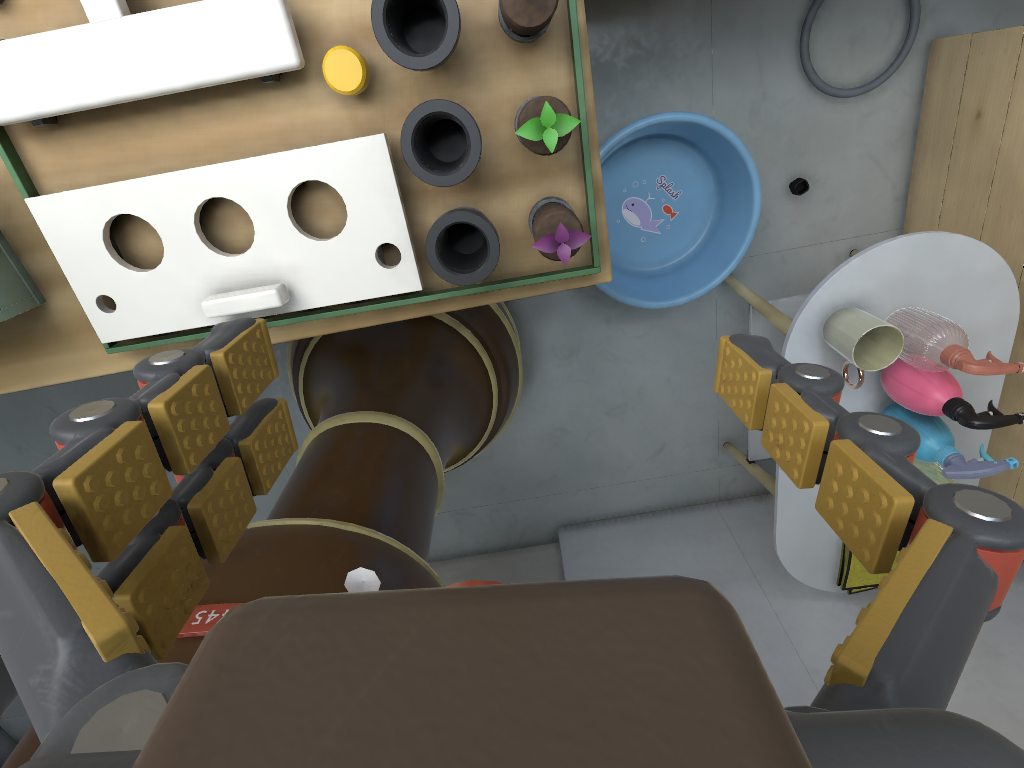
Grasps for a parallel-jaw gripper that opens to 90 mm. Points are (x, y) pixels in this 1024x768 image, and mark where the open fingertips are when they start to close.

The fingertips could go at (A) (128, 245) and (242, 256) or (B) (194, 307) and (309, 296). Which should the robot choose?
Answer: B

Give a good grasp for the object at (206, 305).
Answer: [[240, 273], [258, 317]]

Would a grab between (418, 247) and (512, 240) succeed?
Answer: Yes

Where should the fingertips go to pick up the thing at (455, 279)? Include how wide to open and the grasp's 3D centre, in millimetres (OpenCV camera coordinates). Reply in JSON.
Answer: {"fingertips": [[416, 225], [512, 253]], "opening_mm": 73, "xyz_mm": [-35, -108, 409]}

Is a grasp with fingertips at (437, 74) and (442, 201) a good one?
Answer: No

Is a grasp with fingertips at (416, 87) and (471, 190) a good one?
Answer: Yes

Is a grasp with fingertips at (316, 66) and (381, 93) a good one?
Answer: Yes

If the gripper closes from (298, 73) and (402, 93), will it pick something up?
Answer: No

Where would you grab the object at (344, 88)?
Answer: [[312, 22], [386, 119]]

